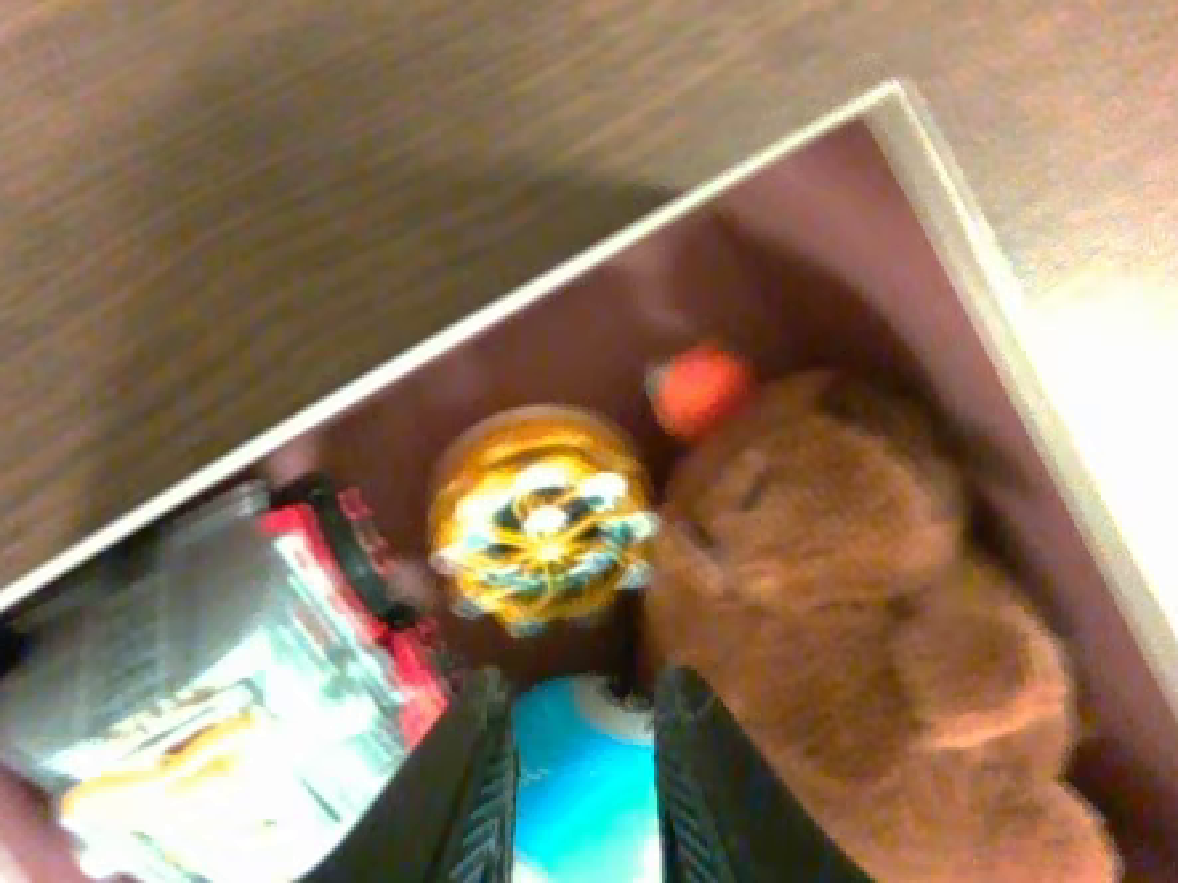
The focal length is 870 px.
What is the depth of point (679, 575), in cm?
16.8
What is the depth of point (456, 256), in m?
0.225
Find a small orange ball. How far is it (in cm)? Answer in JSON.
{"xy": [700, 386], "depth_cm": 19.5}
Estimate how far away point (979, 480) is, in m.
0.174
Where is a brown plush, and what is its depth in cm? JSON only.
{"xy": [865, 639], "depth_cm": 16.1}
